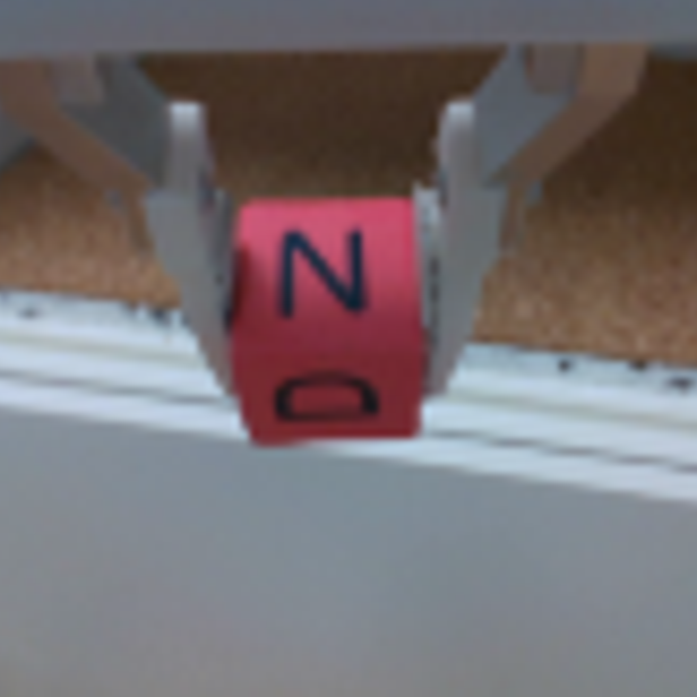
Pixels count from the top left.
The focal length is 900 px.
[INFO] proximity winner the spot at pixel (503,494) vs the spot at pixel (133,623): the spot at pixel (503,494)
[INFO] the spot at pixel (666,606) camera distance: 25.0 centimeters
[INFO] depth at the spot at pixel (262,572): 28.2 centimeters
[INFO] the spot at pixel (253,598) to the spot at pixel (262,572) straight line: 1.3 centimeters
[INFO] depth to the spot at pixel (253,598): 28.9 centimeters
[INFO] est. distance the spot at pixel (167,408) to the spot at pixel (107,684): 13.0 centimeters
